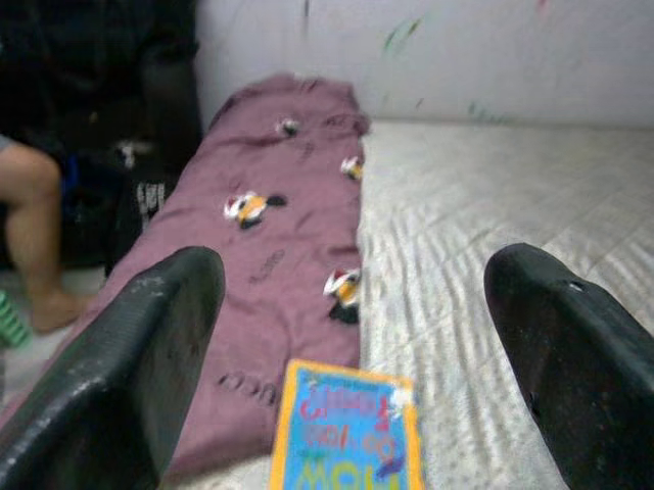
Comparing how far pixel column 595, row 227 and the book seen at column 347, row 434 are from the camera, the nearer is the book seen at column 347, row 434.
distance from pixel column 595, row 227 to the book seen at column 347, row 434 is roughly 70.5 cm
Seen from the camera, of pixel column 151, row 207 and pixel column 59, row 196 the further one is pixel column 151, row 207.
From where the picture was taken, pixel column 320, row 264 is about 70.4 cm away.
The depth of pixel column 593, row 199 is 96.3 cm.
